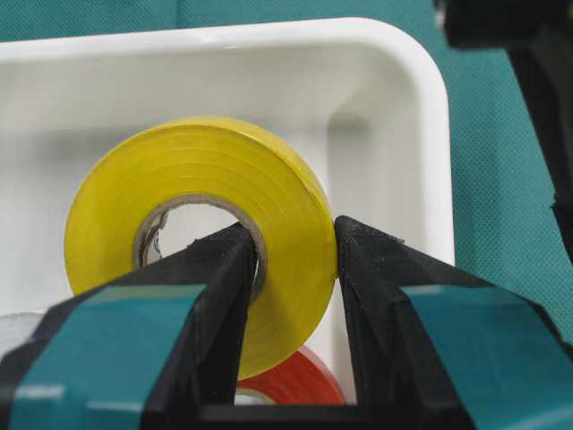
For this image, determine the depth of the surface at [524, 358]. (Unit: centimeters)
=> 7.3
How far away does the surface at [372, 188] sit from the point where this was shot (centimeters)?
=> 21.6
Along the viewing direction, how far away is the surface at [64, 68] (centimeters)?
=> 19.7
